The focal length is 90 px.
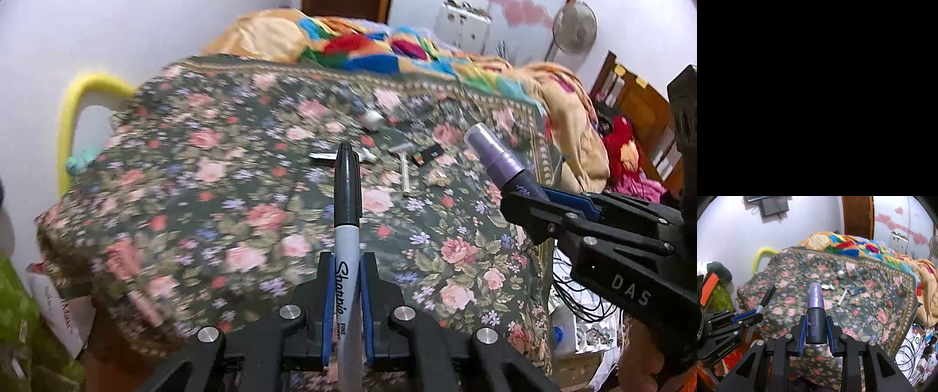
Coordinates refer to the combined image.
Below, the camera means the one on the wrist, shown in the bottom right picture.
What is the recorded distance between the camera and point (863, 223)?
1.665 meters

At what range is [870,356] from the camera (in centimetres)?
5.0

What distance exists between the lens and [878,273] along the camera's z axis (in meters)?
0.363

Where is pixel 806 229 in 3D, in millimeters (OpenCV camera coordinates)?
(-150, -1208, 1392)

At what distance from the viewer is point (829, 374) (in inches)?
8.18

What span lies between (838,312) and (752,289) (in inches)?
19.70

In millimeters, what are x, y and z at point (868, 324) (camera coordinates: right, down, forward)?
(187, 99, 273)

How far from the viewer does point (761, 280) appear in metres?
0.517

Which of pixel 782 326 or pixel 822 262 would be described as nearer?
pixel 782 326

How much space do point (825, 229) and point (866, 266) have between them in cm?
193.9

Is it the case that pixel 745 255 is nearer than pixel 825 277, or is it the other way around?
pixel 825 277

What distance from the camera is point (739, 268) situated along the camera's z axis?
85.3cm

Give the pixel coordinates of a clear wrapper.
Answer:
[855, 301]

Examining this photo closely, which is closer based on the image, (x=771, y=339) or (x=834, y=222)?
(x=771, y=339)

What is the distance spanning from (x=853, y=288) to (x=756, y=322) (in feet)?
1.264

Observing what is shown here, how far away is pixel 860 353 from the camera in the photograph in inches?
2.43

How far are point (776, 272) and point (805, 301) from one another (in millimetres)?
327

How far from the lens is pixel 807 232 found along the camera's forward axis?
4.712 feet
